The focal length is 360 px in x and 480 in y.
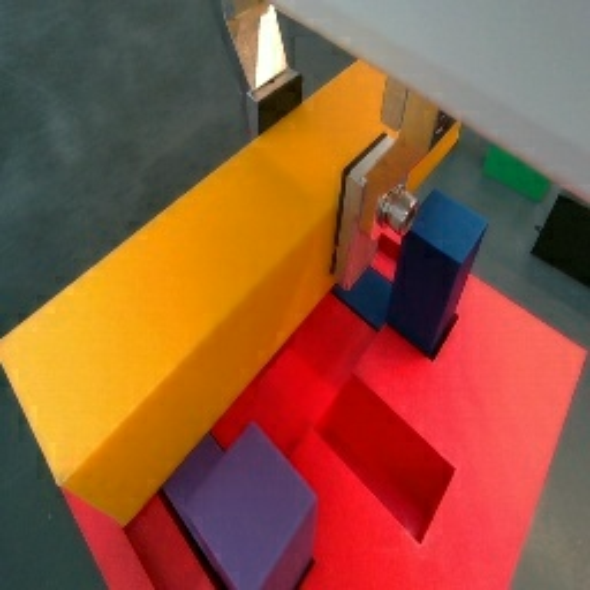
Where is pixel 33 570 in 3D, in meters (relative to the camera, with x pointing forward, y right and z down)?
(0.201, -0.143, 0.115)

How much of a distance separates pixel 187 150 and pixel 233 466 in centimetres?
29.5

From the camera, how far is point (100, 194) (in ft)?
1.031

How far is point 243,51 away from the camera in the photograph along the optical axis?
0.120 meters

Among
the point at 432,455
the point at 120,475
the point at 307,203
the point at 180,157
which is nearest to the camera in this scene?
the point at 120,475

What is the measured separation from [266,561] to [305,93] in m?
0.419

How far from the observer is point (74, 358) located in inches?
3.48

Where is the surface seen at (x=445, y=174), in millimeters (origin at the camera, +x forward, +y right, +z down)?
(381, 168, -99)

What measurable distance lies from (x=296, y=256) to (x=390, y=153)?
0.036m

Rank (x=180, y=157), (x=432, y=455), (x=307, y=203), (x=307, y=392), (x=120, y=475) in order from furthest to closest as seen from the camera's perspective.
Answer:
(x=180, y=157) → (x=307, y=392) → (x=432, y=455) → (x=307, y=203) → (x=120, y=475)

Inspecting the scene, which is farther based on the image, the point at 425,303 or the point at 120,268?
the point at 425,303

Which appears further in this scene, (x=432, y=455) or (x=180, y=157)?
(x=180, y=157)

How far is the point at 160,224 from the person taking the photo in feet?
0.358

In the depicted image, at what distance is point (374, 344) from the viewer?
206mm

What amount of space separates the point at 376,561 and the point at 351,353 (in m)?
0.087

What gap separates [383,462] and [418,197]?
0.225 meters

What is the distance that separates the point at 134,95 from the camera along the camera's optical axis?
1.088 ft

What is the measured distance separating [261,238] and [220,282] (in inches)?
0.65

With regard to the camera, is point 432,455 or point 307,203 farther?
point 432,455

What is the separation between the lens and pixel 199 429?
0.112 metres

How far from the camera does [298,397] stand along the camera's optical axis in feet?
0.660

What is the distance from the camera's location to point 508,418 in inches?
7.16

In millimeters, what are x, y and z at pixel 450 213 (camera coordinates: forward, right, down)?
(178, 81, -31)
